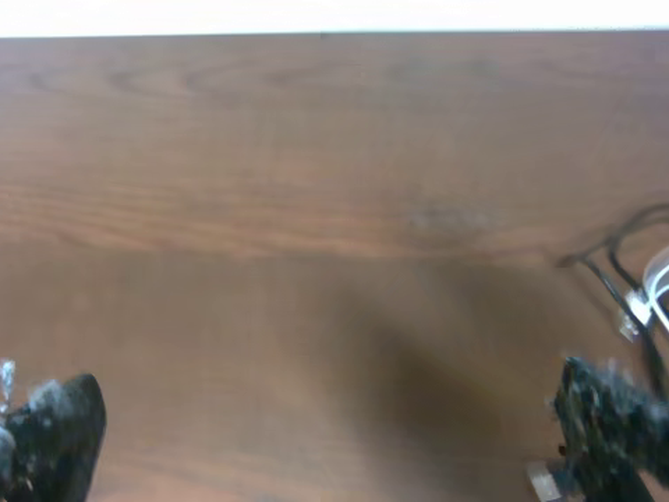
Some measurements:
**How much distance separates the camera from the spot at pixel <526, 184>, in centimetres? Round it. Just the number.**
41

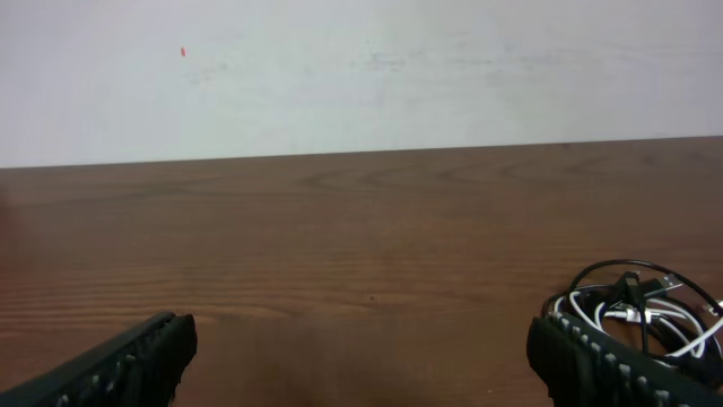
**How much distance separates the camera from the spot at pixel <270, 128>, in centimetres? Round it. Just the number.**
60

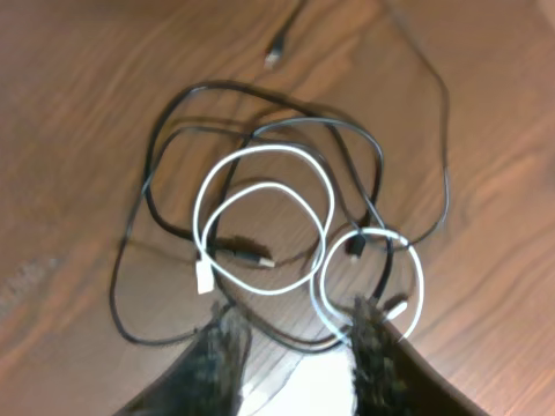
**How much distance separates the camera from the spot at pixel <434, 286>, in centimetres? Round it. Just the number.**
34

